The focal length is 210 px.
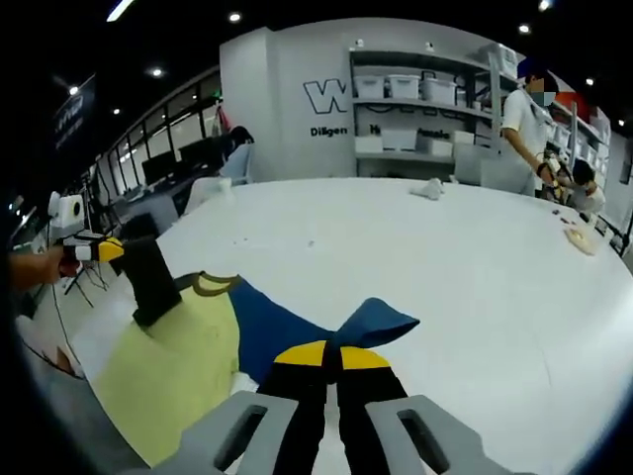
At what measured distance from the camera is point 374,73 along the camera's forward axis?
5.795 feet

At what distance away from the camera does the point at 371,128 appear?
2.19 metres

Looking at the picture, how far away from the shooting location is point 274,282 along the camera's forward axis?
418 mm

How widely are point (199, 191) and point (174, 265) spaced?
175.2cm

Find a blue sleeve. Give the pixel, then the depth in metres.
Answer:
(368, 322), 0.136 metres

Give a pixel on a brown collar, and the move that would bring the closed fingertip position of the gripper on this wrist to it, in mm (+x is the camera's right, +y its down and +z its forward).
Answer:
[211, 285], offset (-275, 30, 287)

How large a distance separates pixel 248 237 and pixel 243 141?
6.202ft

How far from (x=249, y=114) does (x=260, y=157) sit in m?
0.61

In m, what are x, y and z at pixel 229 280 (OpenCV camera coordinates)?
(-0.218, 0.073, 0.425)

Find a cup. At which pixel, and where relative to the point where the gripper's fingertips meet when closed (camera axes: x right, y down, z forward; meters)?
(222, 182), offset (-0.562, -0.393, 0.822)

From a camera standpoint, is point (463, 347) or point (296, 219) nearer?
point (463, 347)

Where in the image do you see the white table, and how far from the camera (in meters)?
(445, 277), 0.379 meters

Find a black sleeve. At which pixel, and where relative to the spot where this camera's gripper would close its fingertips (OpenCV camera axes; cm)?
(153, 282), offset (-31.7, 0.6, 14.1)

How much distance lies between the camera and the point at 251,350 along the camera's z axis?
280mm

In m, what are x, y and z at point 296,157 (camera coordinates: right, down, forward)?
(-0.421, -1.181, 2.559)

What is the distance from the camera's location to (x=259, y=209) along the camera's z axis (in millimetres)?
763

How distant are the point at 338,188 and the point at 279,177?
6.480ft

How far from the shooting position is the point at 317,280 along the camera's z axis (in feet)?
1.36

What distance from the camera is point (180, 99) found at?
2.48m

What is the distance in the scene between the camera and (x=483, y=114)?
1287 millimetres

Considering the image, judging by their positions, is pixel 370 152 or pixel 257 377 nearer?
pixel 257 377

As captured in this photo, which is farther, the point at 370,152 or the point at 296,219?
the point at 370,152
